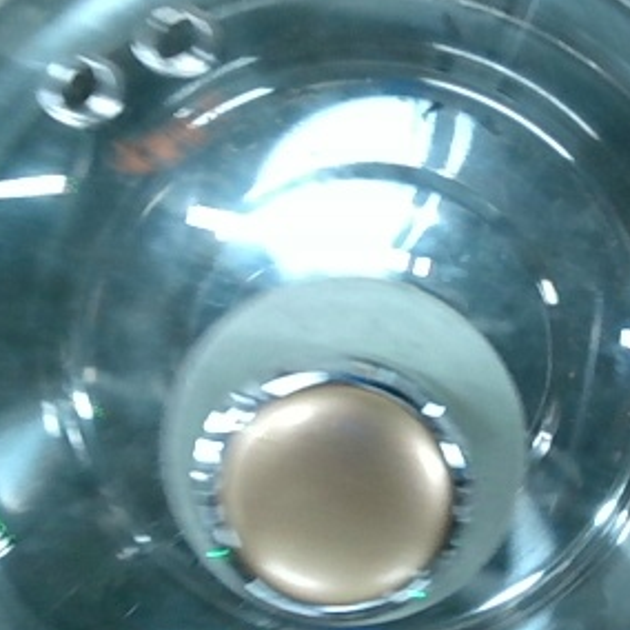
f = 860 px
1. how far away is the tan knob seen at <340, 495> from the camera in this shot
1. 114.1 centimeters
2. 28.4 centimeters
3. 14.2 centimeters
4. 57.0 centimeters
3.
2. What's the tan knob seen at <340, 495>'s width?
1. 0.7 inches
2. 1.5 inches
2.
